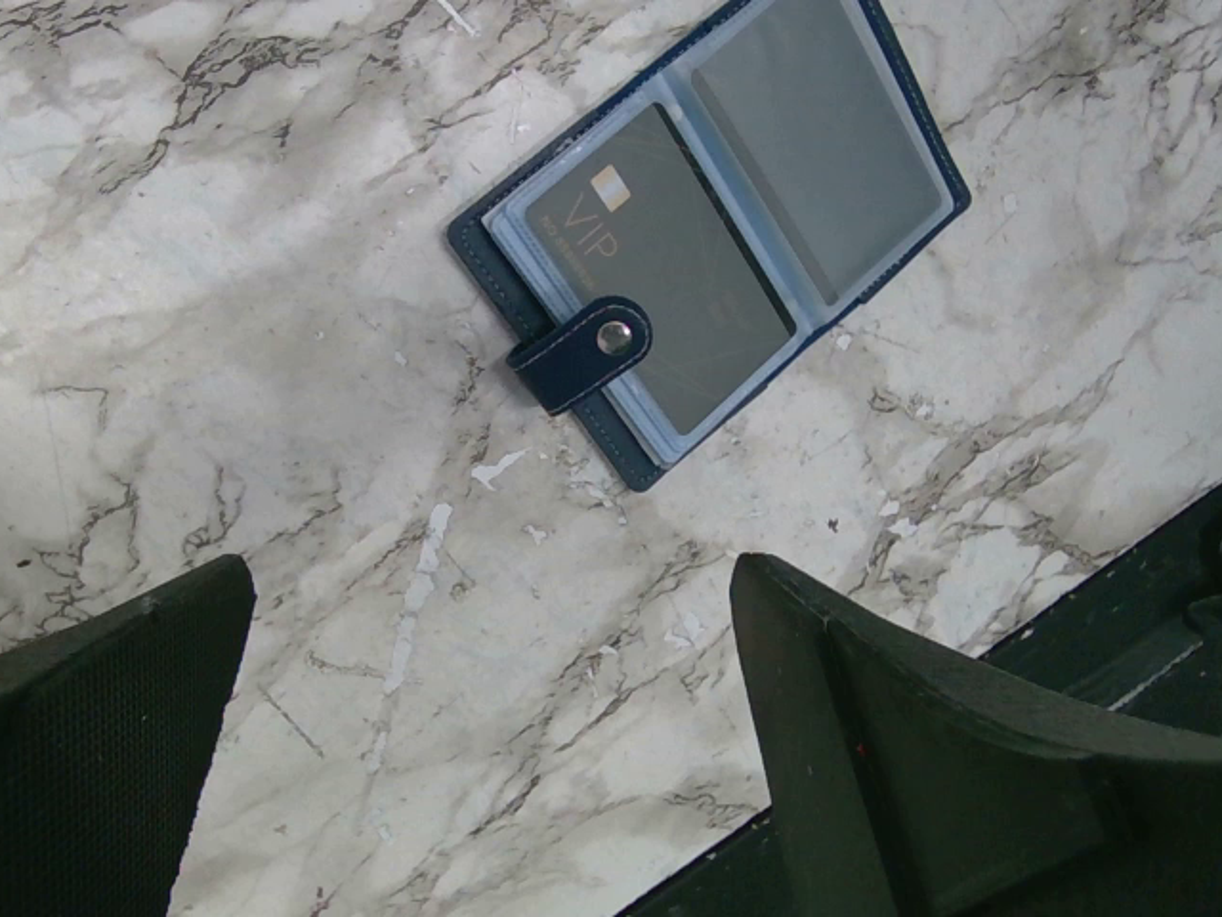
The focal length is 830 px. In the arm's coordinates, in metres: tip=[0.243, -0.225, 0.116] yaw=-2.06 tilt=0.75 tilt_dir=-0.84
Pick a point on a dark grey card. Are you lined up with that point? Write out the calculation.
Dark grey card: at (632, 228)
Where the gripper would land if it went straight down: (395, 469)
Offset right in the picture ≈ 0.069 m
Offset up in the picture ≈ 0.071 m
Picture right, in the arm's axes = (cos(yaw), sin(yaw)) = (cos(-2.06), sin(-2.06)) = (-0.470, -0.883)
Picture up, in the arm's axes = (-sin(yaw), cos(yaw)) = (0.883, -0.470)
Move = offset right × picture right + offset up × picture up = 0.069 × (-0.470, -0.883) + 0.071 × (0.883, -0.470) = (0.030, -0.094) m
Target = tip + move = (0.243, -0.225) + (0.030, -0.094) = (0.273, -0.319) m
Distance to move = √(0.030² + (-0.094)²) = 0.099 m
Lined up (within 0.02 m)? 0.099 ≥ 0.02, so no
